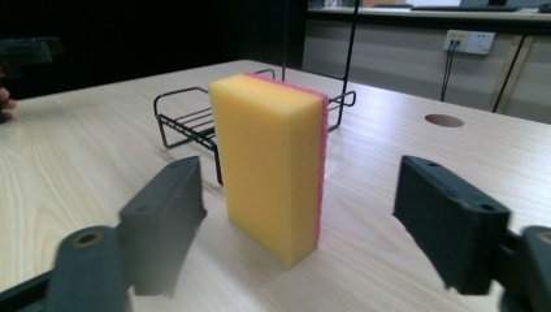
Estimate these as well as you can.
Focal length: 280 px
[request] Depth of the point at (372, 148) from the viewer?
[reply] Roughly 32.6 centimeters
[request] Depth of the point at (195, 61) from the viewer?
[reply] Roughly 99.6 centimeters
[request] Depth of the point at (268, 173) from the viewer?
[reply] Roughly 15.8 centimeters
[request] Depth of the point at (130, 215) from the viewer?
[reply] Roughly 6.4 centimeters
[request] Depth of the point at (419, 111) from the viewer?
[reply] Roughly 43.3 centimeters
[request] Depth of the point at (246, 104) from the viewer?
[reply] Roughly 14.8 centimeters
